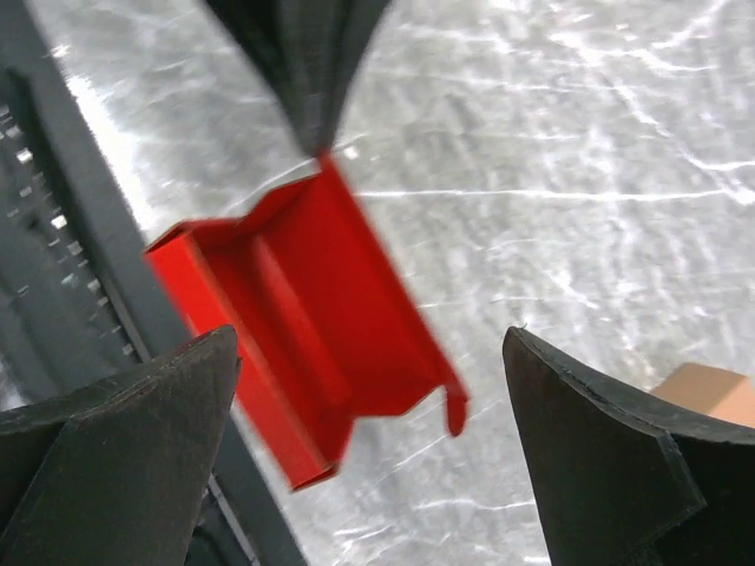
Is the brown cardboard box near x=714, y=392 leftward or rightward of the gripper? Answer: right
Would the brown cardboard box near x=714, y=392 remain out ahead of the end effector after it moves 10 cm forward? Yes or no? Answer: No
